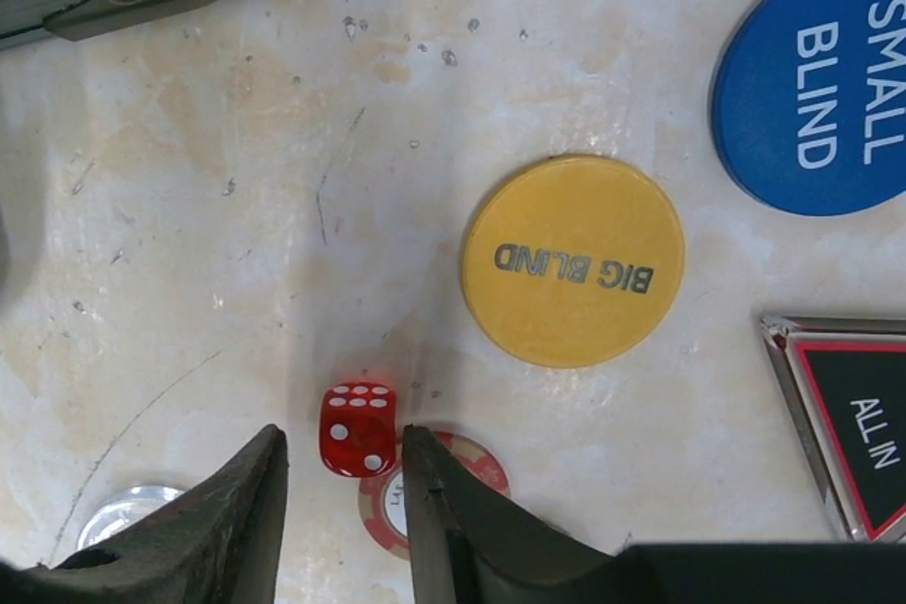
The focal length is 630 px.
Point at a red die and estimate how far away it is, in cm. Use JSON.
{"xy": [361, 402], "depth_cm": 14.5}
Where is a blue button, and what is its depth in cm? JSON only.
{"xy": [846, 75], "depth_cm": 11.9}
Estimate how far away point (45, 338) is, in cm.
15.9
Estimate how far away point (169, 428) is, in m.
0.17
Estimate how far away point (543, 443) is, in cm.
15.7
